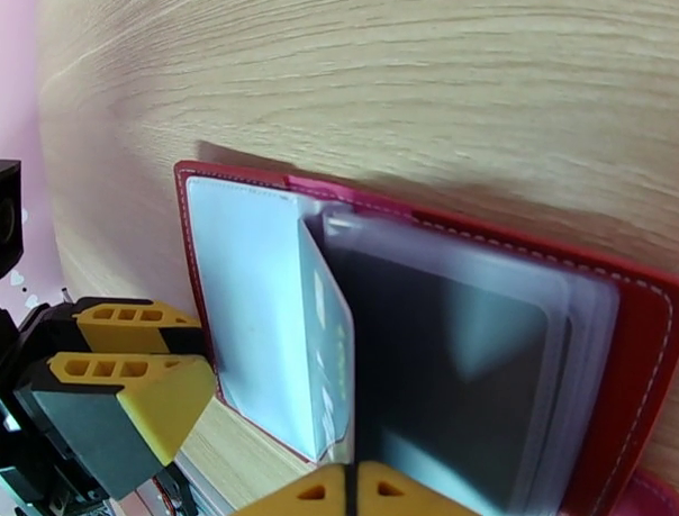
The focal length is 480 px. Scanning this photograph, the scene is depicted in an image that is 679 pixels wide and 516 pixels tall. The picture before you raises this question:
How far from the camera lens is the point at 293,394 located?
0.147m

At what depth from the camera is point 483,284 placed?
8.2 centimetres

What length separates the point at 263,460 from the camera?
7.89 inches

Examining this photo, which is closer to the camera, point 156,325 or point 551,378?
point 551,378

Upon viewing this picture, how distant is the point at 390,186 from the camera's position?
0.103m

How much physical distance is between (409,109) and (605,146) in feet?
0.135

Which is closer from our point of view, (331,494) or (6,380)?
(331,494)

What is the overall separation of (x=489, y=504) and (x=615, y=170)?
77mm

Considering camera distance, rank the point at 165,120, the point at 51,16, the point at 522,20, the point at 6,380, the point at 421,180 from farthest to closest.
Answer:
1. the point at 51,16
2. the point at 165,120
3. the point at 6,380
4. the point at 421,180
5. the point at 522,20

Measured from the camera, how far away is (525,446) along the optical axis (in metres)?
0.083

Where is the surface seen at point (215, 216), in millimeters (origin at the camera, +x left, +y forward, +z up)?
(39, 147, 13)

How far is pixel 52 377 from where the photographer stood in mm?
141

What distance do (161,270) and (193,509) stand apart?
0.248 m

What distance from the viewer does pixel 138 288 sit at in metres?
0.268

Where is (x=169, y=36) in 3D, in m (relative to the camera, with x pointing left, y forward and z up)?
(0.067, 0.161, 0.086)

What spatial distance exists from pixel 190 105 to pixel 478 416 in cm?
13.9

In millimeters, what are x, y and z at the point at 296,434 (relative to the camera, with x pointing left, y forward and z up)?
(15, 155, -61)

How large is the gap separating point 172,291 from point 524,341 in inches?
7.23

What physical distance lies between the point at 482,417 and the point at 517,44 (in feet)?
0.235

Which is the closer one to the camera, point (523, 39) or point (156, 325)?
point (523, 39)

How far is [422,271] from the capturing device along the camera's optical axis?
0.091 m

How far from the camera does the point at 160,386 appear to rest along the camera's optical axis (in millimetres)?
150

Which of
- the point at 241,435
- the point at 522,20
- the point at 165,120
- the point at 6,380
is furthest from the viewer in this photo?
the point at 241,435
